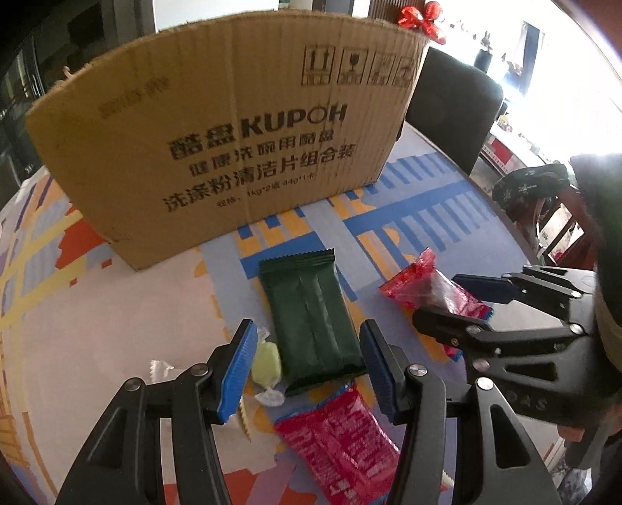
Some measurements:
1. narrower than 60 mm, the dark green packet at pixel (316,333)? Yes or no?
Yes.
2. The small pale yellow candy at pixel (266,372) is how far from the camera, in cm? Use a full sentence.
In this image, the depth of the small pale yellow candy at pixel (266,372) is roughly 12.6 cm.
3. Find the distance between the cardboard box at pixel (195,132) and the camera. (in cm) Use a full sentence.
The cardboard box at pixel (195,132) has a depth from the camera of 9.4 cm.
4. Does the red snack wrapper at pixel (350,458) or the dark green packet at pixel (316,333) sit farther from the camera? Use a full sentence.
For the red snack wrapper at pixel (350,458) versus the dark green packet at pixel (316,333), the deeper object is the dark green packet.
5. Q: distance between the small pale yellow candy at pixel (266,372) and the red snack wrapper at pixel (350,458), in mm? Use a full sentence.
The distance of the small pale yellow candy at pixel (266,372) from the red snack wrapper at pixel (350,458) is about 70 mm.
